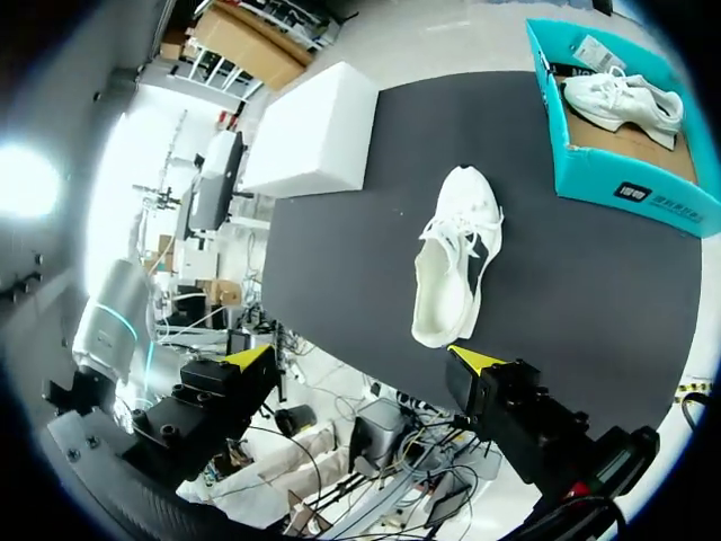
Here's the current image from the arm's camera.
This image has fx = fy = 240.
What's the z-distance of the white shoe at (x=456, y=264) from the camera, in m?
~0.277 m

quick q: point (x=273, y=300) farther from cam than point (x=258, y=73)? (Y/N)
N

Need the farther of point (x=185, y=116) and point (x=376, y=253) from the camera.
point (x=185, y=116)

5 m: is point (x=179, y=213) farther than that from the camera? (Y/N)
N

